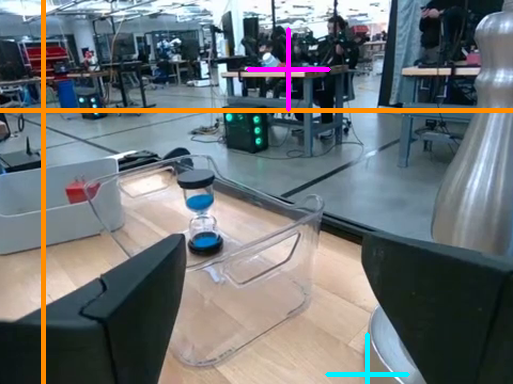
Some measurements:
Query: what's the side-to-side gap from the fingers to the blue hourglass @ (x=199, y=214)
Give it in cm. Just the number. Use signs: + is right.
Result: -7.0
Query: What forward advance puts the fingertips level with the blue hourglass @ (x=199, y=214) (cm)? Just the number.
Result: 30.5
